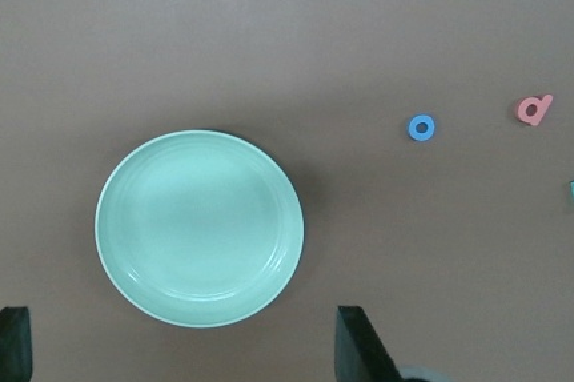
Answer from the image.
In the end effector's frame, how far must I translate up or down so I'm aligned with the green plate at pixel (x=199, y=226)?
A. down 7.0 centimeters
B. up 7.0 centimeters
A.
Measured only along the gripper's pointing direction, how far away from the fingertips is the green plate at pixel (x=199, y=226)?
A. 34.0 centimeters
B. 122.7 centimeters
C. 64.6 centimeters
A.
